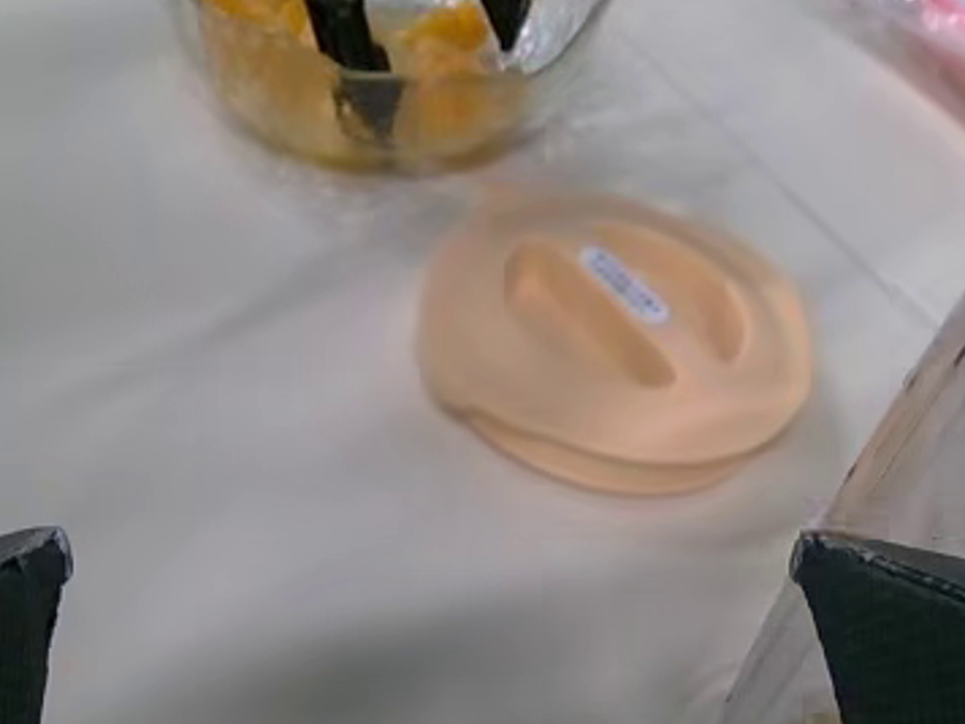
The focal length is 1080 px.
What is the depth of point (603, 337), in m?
0.34
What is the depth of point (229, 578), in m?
0.29
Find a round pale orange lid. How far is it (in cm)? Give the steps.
Pixel: (613, 340)
Opposite edges: (426, 287), (802, 403)
Size in the image = √((802 − 426)² + (403 − 287)²) = 393 px
Actual size ≈ 12.4 cm
Depth = focal length × actual size ÷ size in the image = 1080 × 12.4 ÷ 393 = 34.1 cm
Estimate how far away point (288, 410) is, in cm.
32.7
